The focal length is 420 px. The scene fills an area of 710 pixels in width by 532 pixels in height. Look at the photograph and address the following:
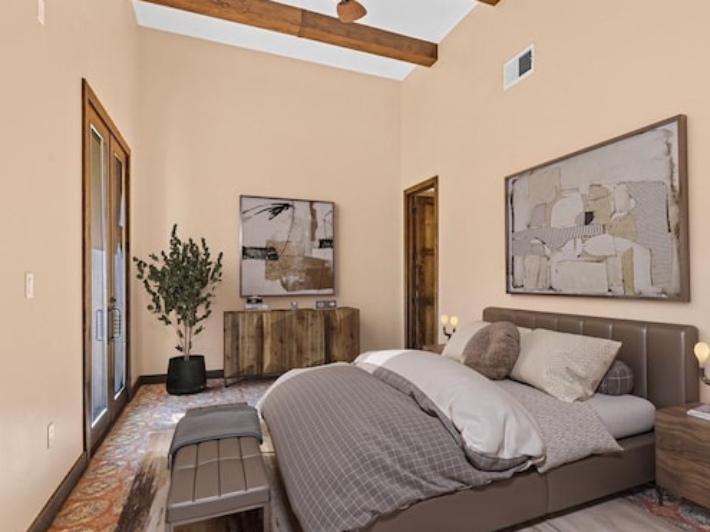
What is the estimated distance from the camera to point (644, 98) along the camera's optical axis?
8.62 feet

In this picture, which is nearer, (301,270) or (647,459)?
(647,459)

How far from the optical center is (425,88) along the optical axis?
5.37m

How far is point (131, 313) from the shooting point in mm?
4536

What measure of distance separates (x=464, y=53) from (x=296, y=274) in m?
3.16

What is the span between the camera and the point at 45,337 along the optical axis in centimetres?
220

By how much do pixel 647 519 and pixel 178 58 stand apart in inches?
231

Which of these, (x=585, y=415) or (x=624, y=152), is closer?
(x=585, y=415)

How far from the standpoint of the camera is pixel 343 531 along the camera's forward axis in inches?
61.2

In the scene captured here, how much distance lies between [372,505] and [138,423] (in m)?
2.76

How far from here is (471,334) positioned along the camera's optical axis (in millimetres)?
3277

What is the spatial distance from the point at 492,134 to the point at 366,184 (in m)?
2.03

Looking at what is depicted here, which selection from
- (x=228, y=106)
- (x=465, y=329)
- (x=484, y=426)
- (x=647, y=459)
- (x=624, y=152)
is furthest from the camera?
(x=228, y=106)

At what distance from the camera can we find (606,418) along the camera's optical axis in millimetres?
2222

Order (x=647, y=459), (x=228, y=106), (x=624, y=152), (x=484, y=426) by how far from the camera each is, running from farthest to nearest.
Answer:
(x=228, y=106)
(x=624, y=152)
(x=647, y=459)
(x=484, y=426)

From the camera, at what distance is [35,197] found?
2.10 m

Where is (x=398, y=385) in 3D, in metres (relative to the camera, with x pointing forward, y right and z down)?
(2.32, 0.24, 0.66)

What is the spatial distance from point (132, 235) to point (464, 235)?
354cm

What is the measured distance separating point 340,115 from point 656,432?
4882 millimetres

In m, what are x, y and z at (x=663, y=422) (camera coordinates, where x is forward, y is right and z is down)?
(2.06, 1.58, 0.80)

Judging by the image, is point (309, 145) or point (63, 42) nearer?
point (63, 42)

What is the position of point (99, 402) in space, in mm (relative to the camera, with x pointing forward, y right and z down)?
(3313, -1924, 1036)

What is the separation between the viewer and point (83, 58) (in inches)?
112
